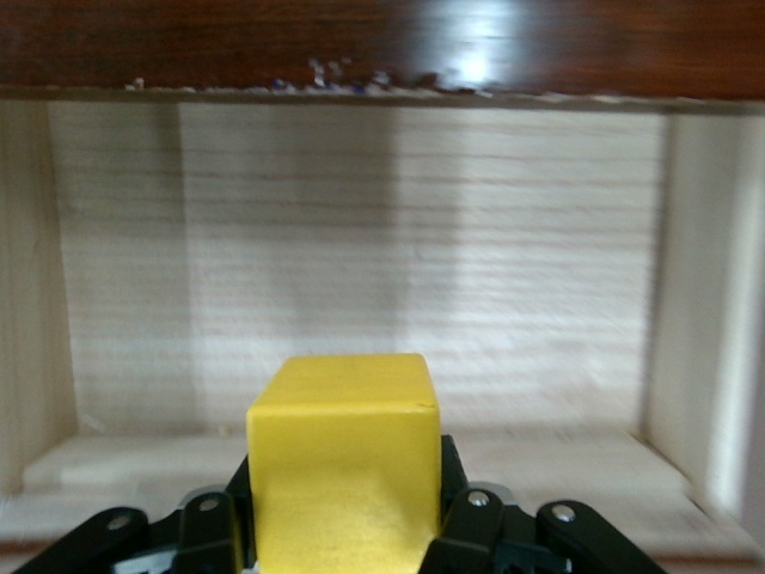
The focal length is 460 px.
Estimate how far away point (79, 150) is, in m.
0.23
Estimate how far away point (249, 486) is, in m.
0.12
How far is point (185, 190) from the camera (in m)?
0.23
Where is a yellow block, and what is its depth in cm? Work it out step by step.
Pixel: (343, 429)
Edges: (250, 464), (439, 464)
Size in pixels = 439 - 250 = 189 px
Real size ≈ 4.9 cm
Distance = focal length * real size / size in pixels = 460 * 4.9 / 189 = 11.9 cm
